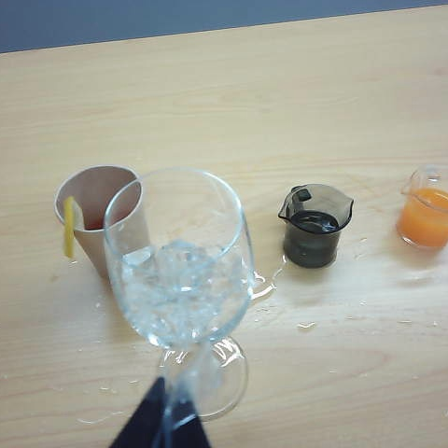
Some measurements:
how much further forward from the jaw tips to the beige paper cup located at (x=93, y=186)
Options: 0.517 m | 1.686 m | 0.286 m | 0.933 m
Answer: 0.286 m
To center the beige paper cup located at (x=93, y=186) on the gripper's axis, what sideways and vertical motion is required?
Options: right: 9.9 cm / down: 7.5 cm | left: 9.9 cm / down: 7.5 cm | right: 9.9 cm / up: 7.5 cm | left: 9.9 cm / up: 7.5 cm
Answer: left: 9.9 cm / down: 7.5 cm
